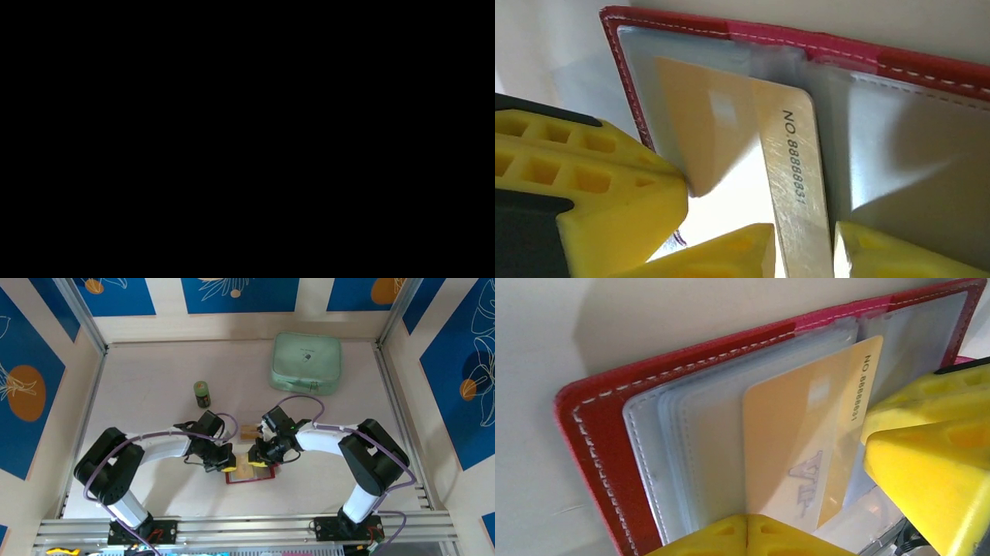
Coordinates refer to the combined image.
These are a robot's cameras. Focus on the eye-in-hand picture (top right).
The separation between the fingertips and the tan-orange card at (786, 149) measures 0.9 inches.
